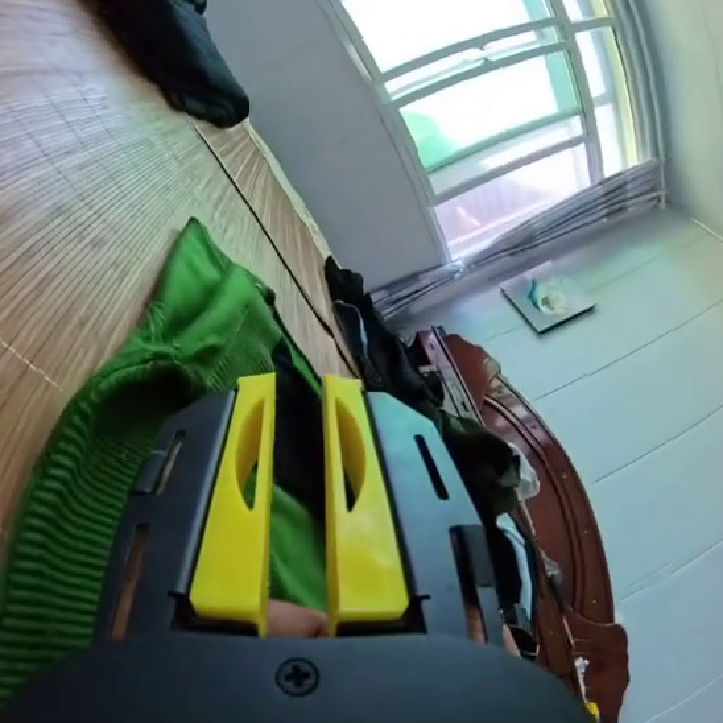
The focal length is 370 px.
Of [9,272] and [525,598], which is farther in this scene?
[525,598]

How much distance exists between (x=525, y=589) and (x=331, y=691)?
126.7cm

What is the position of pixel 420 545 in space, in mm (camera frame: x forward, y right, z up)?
(72, 13, -38)

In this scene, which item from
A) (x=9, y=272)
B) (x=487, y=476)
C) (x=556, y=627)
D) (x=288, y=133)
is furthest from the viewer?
(x=288, y=133)

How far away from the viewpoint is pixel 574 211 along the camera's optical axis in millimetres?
2933

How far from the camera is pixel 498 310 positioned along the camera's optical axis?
3094 mm

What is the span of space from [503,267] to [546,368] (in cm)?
108.6

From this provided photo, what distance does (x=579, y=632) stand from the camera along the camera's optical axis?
127.5 centimetres

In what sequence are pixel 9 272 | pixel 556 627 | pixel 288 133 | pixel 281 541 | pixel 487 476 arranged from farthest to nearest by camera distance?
pixel 288 133
pixel 556 627
pixel 487 476
pixel 281 541
pixel 9 272

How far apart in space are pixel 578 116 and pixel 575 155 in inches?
13.70

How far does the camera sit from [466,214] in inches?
119.30

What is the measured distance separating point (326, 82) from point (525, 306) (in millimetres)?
2262

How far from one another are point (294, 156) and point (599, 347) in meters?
2.55

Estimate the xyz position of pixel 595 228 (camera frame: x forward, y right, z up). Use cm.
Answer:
(301.7, 219.9, 123.3)

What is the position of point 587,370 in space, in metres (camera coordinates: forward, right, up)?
(2.377, 1.592, -0.034)

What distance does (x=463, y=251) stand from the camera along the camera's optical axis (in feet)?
10.54

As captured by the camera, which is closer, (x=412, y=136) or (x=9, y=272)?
(x=9, y=272)

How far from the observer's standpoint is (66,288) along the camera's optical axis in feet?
0.72

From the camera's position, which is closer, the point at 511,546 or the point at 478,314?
the point at 511,546

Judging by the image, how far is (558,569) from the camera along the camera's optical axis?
1.54 m

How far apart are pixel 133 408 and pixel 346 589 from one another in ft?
0.67

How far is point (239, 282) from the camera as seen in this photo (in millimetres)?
428

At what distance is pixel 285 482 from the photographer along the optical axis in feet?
1.14
